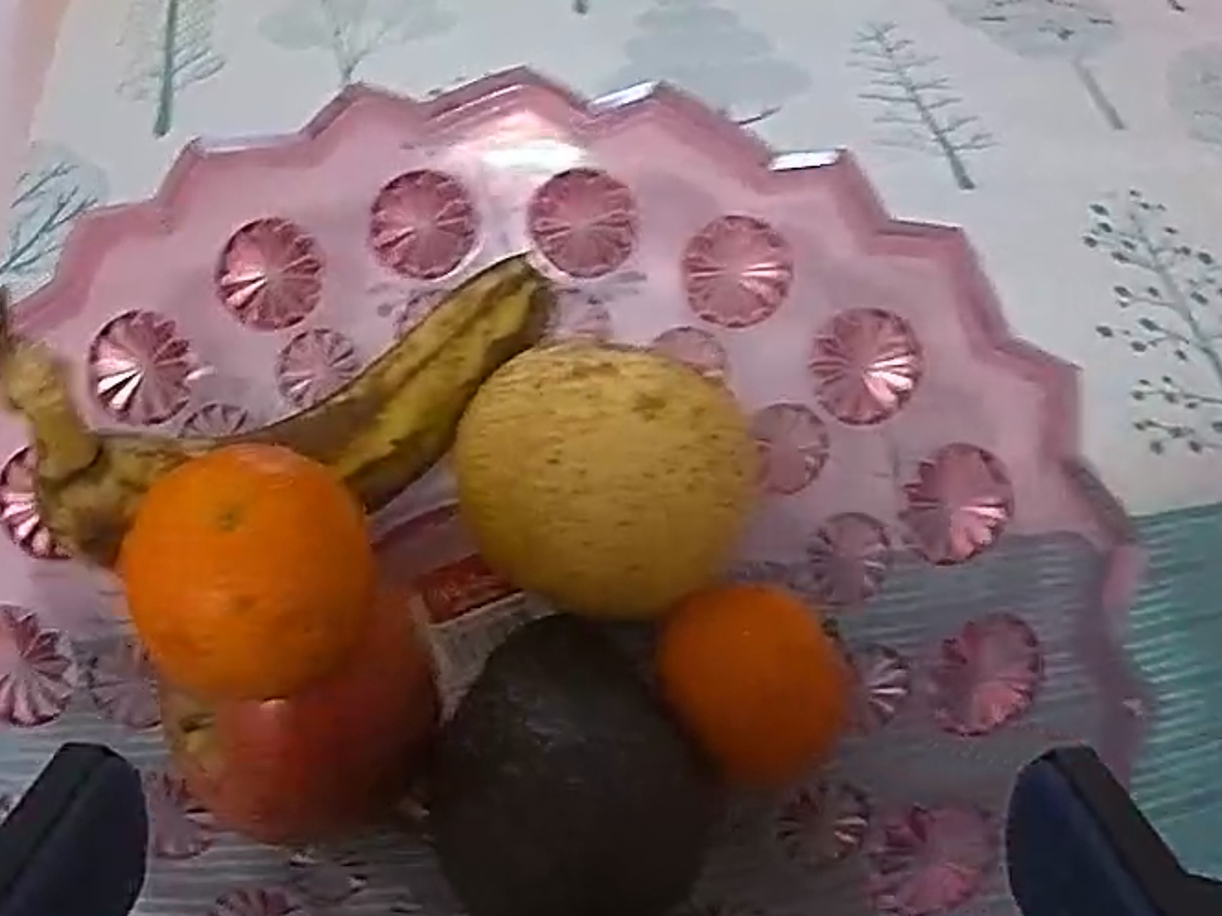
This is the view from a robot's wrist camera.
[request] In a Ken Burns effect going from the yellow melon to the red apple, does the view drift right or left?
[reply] left
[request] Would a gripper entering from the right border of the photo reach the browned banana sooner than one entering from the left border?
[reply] no
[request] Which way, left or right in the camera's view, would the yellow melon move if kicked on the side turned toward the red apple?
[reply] right
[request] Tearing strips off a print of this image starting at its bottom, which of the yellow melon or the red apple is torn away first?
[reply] the red apple
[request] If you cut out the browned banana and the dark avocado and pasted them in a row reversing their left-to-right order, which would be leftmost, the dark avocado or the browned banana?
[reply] the dark avocado
